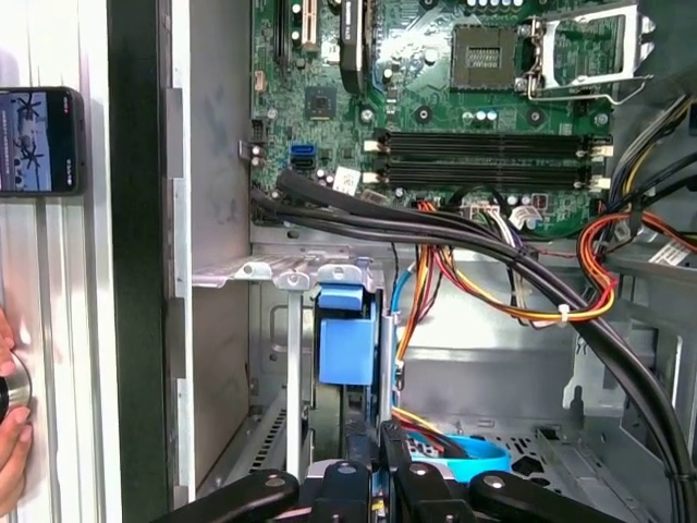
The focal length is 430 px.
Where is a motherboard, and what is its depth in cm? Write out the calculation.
Position in the image: (398, 102)
Endpoints: (253, 98), (610, 120)
Size in pixels = sqrt((610 - 253)^2 + (120 - 98)^2) = 358 px
Actual size: about 24.6 cm
Depth = focal length * actual size / size in pixels = 430 * 24.6 / 358 = 29.5 cm
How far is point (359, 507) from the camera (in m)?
0.09
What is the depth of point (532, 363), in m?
0.33
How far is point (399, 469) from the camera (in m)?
0.12
